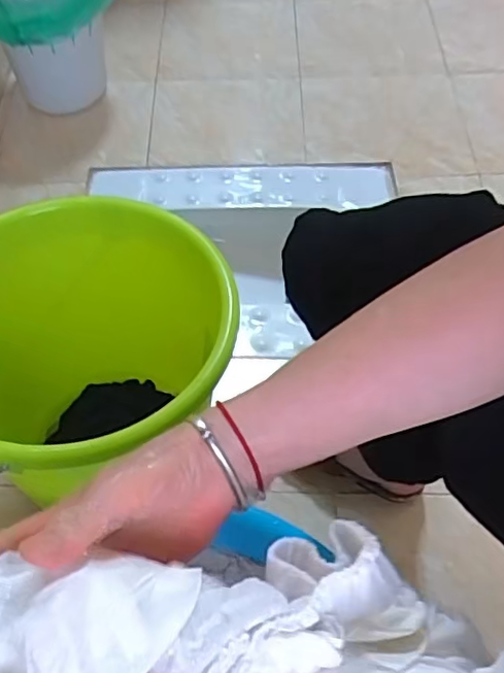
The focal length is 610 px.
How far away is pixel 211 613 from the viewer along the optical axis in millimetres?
266

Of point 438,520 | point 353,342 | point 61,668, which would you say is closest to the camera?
point 61,668

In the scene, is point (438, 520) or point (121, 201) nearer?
point (121, 201)

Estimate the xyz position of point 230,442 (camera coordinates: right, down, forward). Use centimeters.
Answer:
(-1.2, 5.7, 32.9)

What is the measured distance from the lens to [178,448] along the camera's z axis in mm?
320

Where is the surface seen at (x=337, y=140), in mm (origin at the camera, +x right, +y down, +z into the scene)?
(157, -364, 1180)

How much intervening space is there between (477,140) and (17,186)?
849 mm

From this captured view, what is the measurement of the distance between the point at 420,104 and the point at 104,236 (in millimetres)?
821

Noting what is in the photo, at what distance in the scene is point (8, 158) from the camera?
3.697 ft

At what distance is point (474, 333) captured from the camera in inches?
12.37

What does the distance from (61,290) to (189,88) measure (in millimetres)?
711

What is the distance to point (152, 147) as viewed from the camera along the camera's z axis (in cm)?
116.3

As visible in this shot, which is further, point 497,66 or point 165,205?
point 497,66

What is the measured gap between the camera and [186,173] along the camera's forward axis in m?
1.13

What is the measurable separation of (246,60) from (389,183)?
1.364ft

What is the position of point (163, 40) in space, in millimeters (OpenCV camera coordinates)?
(-191, -630, 1324)

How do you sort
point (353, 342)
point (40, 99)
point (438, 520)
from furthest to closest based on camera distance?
point (40, 99), point (438, 520), point (353, 342)

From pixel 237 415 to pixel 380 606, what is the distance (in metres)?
0.12

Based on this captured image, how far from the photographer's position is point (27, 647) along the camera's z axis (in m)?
0.25

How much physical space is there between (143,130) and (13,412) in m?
0.64

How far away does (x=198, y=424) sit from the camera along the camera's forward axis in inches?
13.11

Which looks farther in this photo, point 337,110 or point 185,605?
point 337,110

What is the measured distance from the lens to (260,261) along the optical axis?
3.651 ft
